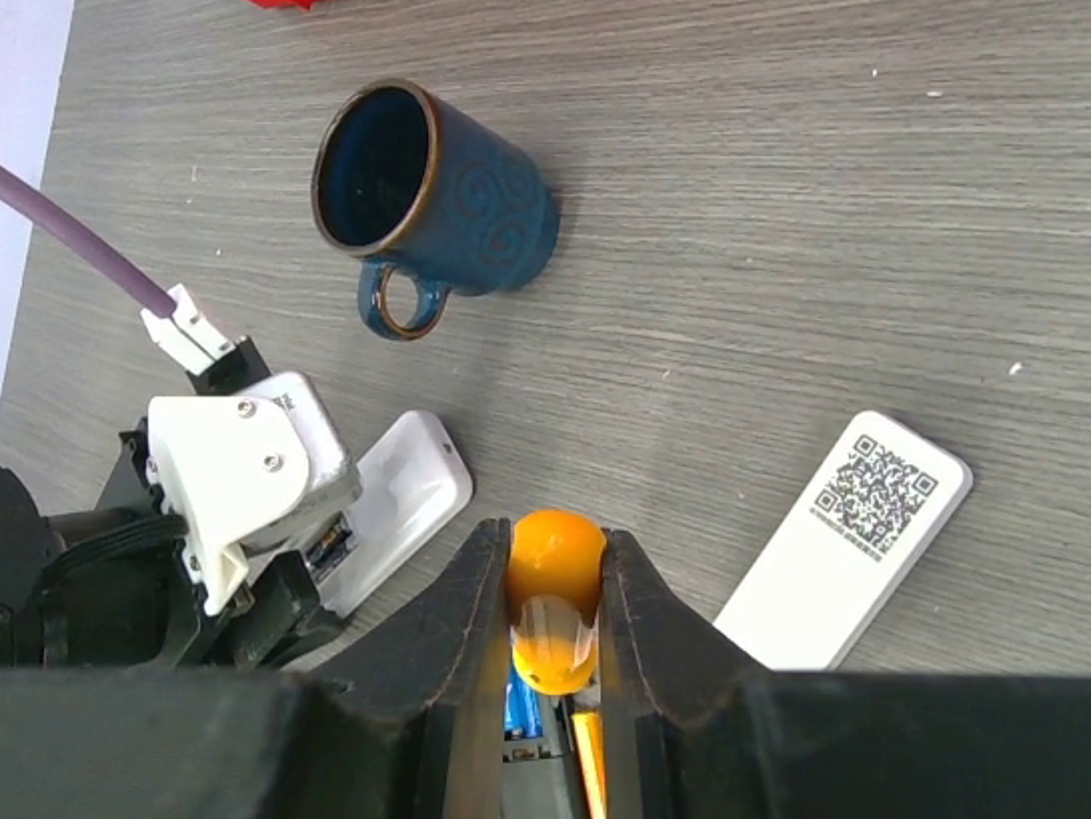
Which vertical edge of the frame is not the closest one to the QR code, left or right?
Left.
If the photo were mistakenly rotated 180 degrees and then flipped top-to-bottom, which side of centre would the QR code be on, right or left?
Left.
